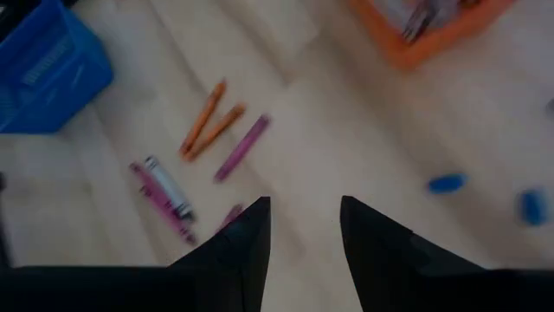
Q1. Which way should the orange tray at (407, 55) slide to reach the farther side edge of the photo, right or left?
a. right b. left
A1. b

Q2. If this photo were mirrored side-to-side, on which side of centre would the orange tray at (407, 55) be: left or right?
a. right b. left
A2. b

